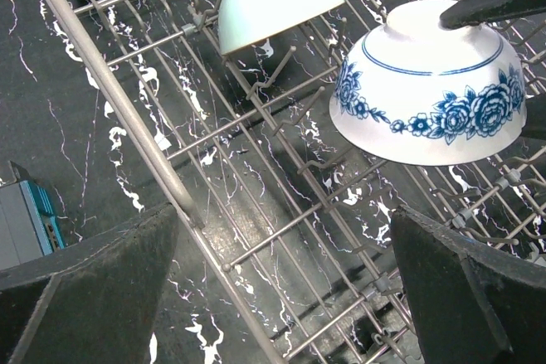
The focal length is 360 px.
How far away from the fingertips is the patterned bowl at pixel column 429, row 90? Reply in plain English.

About 9.5 centimetres from the patterned bowl at pixel column 429, row 90.

